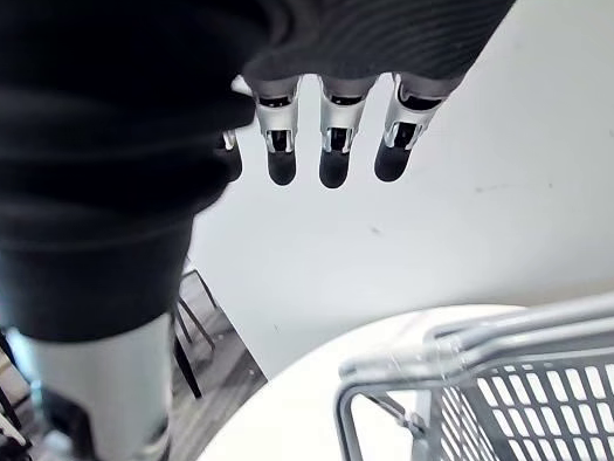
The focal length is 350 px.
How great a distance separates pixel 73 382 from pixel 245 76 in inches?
4.21

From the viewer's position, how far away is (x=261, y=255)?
0.751 m

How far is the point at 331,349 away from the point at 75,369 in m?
0.655

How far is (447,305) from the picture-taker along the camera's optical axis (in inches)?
25.90

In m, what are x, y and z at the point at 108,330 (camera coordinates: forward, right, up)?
(0.061, -0.036, -0.018)

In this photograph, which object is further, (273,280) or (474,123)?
(273,280)

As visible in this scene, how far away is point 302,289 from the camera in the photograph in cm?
75.8

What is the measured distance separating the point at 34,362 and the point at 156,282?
1.07 inches

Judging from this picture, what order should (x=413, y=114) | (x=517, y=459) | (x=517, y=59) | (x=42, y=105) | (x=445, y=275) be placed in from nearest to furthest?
(x=42, y=105)
(x=413, y=114)
(x=517, y=459)
(x=517, y=59)
(x=445, y=275)

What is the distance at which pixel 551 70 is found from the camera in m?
0.475

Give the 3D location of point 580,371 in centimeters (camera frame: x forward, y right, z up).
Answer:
(30.3, 21.9, -11.3)

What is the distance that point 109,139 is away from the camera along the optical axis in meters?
0.049

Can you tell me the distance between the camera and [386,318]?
70.5 centimetres

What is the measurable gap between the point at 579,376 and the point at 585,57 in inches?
14.89

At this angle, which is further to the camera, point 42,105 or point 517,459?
point 517,459

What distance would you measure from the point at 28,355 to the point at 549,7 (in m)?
0.589

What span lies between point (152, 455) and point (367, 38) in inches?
4.17

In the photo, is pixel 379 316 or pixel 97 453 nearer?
pixel 97 453

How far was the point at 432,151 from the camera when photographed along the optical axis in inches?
21.99

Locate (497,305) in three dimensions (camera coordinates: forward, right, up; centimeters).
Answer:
(62.6, 31.8, -12.7)

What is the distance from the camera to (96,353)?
0.203ft

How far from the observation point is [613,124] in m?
0.479

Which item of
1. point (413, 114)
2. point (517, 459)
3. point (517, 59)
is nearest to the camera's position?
point (413, 114)
